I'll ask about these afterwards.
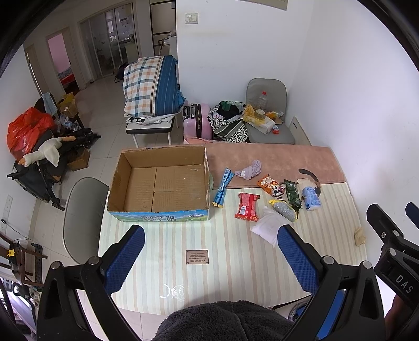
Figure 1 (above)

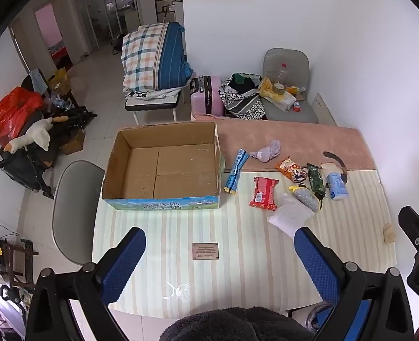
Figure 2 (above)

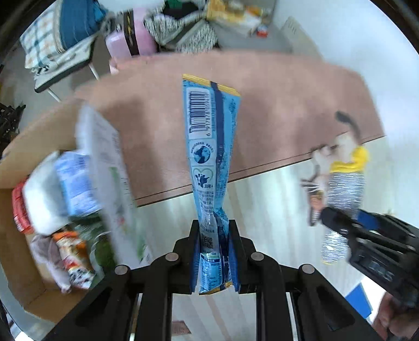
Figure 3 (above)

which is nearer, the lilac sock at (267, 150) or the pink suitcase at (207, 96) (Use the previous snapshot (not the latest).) the lilac sock
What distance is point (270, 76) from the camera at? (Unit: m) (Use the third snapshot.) I'd say 0.283 metres.
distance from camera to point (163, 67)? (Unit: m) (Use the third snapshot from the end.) It's 1.139 metres away.
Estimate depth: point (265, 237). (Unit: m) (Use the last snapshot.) Point (265, 237) sits about 0.258 metres away.
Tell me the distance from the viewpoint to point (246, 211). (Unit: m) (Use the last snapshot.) Somewhere near 0.258 metres.
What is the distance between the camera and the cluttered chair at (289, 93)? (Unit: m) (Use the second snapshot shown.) Looks like 1.135 metres.
